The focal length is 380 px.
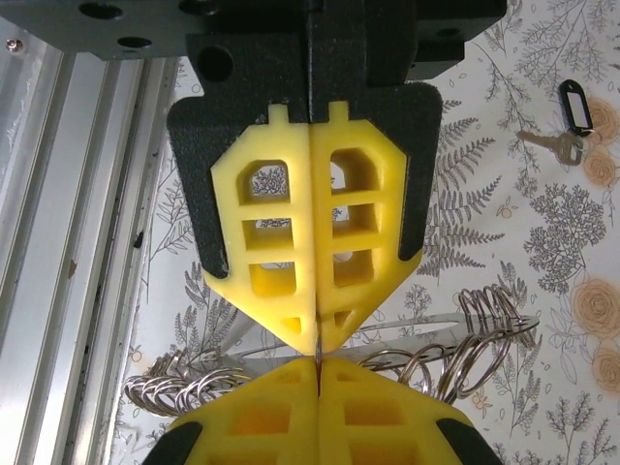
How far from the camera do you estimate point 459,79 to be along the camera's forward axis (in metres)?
0.29

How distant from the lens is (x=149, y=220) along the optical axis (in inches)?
9.38

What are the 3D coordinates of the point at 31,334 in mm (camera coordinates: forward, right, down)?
(217, -163, 59)

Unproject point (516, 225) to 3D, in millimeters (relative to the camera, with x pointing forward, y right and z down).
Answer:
(268, 145, -5)

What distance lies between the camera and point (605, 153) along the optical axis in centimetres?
29.0

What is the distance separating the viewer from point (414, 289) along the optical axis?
0.815 ft

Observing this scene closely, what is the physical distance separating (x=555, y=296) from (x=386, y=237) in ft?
0.77

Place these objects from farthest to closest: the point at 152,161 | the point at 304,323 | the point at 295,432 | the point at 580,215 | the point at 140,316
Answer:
the point at 580,215, the point at 152,161, the point at 140,316, the point at 304,323, the point at 295,432

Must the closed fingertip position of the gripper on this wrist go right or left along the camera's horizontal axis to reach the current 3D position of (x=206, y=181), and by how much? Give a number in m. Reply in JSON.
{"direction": "left", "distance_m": 0.022}

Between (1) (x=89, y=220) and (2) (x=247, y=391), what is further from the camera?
(1) (x=89, y=220)

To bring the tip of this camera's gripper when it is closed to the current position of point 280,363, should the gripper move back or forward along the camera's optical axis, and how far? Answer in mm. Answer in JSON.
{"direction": "forward", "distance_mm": 135}

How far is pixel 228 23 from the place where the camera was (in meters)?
0.07

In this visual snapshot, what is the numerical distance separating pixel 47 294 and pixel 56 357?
37mm

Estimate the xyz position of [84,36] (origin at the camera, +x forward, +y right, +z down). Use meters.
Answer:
(0.072, -0.044, -0.038)

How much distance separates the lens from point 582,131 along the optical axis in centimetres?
28.6

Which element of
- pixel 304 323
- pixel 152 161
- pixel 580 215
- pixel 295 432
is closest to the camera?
pixel 295 432

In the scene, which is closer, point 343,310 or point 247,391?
point 247,391

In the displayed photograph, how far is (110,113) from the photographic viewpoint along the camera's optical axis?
0.25 meters

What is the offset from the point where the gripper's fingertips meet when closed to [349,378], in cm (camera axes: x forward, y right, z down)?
(-1.4, 0.6, -0.5)

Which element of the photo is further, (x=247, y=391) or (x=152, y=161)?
(x=152, y=161)

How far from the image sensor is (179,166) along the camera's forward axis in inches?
2.91

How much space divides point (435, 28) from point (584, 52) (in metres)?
0.31

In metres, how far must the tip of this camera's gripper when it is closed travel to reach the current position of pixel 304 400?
0.02

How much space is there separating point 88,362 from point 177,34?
0.22m

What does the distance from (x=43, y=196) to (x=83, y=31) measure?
0.676 feet

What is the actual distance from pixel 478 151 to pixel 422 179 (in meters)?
0.22

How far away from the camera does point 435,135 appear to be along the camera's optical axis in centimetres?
7.6
